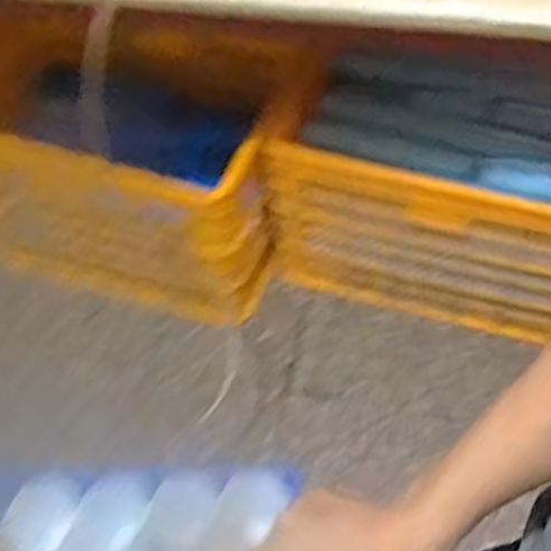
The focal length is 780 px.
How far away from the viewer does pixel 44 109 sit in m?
1.702

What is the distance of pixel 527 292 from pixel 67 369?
0.939 m

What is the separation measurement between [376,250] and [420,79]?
327 millimetres

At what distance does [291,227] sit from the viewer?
145.4 cm

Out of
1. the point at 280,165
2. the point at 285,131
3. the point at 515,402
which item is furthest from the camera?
the point at 285,131

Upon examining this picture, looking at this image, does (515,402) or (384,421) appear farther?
(384,421)

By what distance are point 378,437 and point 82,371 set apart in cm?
63.9

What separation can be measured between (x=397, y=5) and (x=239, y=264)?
0.666m

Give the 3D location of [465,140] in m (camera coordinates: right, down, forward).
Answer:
(0.351, -0.249, 1.413)

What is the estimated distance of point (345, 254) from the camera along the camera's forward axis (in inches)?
58.00

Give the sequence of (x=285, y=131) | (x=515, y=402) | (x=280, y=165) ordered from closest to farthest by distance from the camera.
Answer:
(x=515, y=402) → (x=280, y=165) → (x=285, y=131)

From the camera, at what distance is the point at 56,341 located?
5.435ft

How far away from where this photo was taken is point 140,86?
159.9 cm

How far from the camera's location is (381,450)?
1.407 meters

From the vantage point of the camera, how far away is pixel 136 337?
1650 mm

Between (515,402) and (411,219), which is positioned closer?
(515,402)

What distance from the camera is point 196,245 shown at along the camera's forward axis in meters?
1.433

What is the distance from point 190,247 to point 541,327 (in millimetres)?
675

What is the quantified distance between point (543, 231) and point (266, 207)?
1.610 feet

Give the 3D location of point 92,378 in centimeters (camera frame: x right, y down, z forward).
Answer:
(-37.5, 21.2, 165.9)

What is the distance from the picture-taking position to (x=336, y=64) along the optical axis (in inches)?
58.65

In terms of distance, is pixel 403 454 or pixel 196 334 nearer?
pixel 403 454

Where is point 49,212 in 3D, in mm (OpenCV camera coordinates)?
(-427, -120, 1527)
